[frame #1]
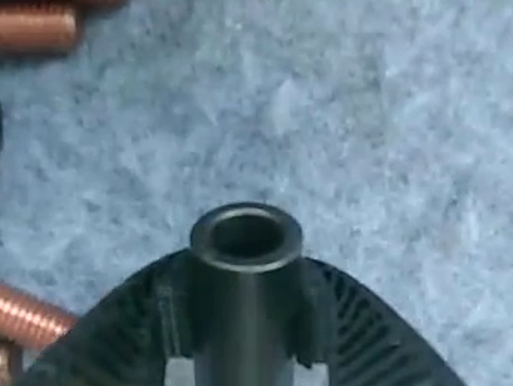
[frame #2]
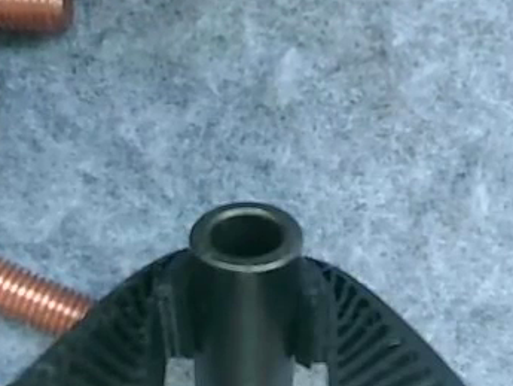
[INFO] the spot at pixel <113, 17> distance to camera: 137 mm
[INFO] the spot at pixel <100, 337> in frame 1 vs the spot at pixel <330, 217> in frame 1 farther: the spot at pixel <330, 217> in frame 1
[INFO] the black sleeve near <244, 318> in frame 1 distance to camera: 109 mm
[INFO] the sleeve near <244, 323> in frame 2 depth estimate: 109 mm
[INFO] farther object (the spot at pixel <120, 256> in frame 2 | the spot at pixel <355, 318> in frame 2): the spot at pixel <120, 256> in frame 2
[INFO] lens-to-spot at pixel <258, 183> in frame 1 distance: 141 mm
